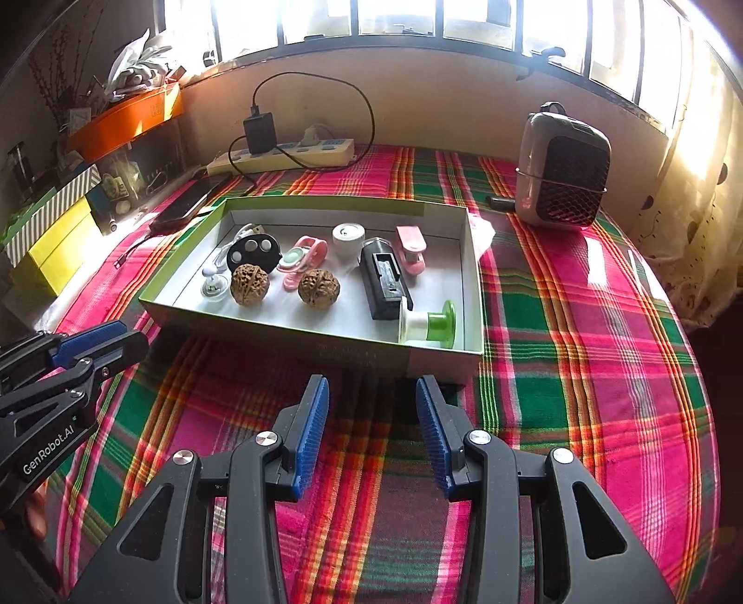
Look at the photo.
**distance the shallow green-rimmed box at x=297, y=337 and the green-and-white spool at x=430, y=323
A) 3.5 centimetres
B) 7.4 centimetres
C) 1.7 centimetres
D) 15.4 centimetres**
B)

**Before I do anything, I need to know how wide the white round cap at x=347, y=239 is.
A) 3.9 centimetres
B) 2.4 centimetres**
B)

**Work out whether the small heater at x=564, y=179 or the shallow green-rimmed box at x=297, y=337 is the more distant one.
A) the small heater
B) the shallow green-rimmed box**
A)

